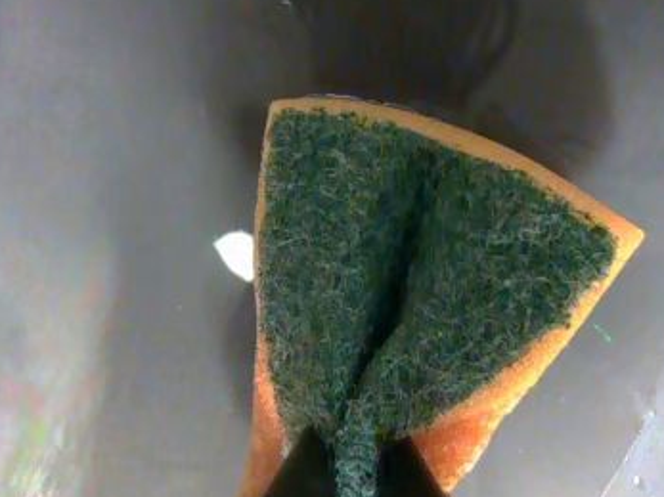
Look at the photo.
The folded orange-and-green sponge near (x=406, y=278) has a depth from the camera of 3.7 inches.
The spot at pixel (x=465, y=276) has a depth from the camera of 3.5 inches.
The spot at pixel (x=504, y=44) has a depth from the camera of 3.9 inches.
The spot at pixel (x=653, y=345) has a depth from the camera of 4.7 inches.
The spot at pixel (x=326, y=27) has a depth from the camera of 4.0 inches.
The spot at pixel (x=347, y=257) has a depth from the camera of 3.6 inches.
